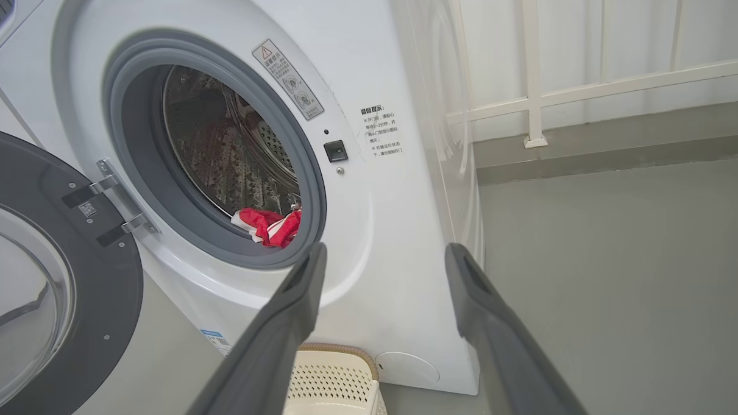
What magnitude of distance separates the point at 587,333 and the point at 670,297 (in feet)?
0.54

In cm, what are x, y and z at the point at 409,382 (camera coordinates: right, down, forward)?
(6.5, 28.0, 47.5)

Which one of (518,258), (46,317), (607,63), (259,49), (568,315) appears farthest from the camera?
(607,63)

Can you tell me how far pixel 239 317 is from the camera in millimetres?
527

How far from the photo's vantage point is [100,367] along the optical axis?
0.43m

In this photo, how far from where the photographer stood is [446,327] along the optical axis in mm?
369

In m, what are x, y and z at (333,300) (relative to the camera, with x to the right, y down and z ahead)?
(-0.049, 0.128, 0.413)

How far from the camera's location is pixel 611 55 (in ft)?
2.49

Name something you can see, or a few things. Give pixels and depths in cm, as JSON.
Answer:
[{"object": "white railing", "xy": [534, 100], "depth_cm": 85.1}]

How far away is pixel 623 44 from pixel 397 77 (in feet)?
2.94

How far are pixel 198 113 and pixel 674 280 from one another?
948 mm

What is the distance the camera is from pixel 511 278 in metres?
0.63

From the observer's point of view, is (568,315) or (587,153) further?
(587,153)

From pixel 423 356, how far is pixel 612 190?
712 millimetres

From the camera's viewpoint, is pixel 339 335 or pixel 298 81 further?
pixel 339 335

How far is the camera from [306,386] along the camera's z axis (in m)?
0.53

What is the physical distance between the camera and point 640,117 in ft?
2.87

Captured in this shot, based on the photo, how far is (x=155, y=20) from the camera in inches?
11.03
